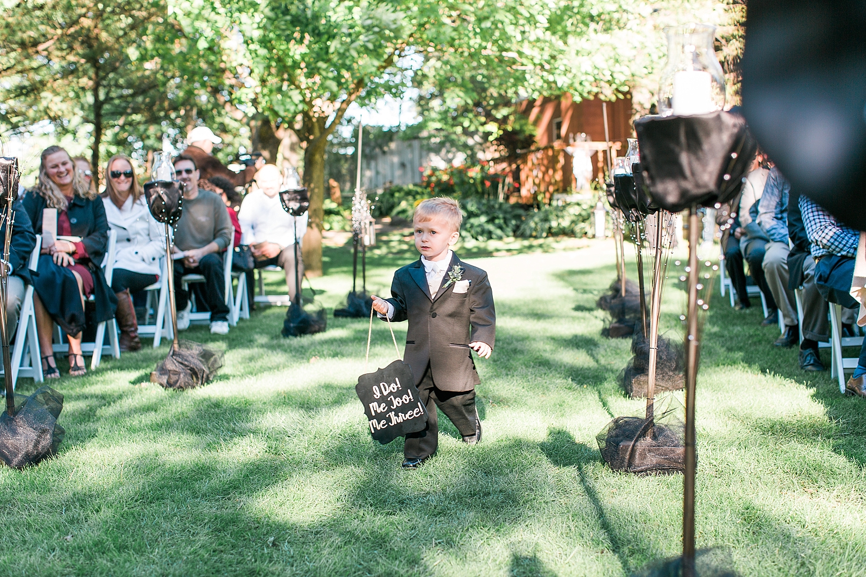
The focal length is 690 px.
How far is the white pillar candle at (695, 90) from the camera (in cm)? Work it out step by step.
Edges: (693, 70), (693, 114)
Physical size ≈ 11.6 cm
Size in pixels = 114 − 70 = 44 px
Distance from the camera = focal length × physical size / size in pixels = 690 × 11.6 / 44 = 181.9 cm
